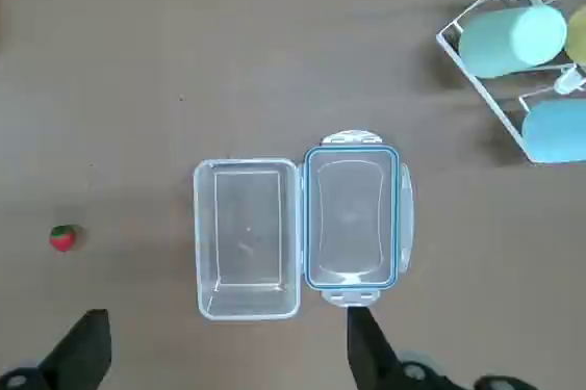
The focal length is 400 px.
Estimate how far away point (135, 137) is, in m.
0.56
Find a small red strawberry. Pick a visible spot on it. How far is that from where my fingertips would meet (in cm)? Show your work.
Where the fingertips would meet: at (232, 310), depth ~ 15.6 cm
Small red strawberry: at (64, 234), depth ~ 54.7 cm
Ahead = object depth - fingertip depth = 54.7 - 15.6 = 39.1 cm
Right of the fingertips ~ -25.1 cm
Down from the fingertips ~ 3.4 cm
Distance = sqrt(ahead**2 + right**2 + down**2) = sqrt(39.1**2 + (-25.1)**2 + 3.4**2) = 46.6 cm
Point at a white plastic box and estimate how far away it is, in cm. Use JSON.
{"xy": [330, 219], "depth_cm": 56.3}
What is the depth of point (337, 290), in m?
0.56
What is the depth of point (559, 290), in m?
0.57
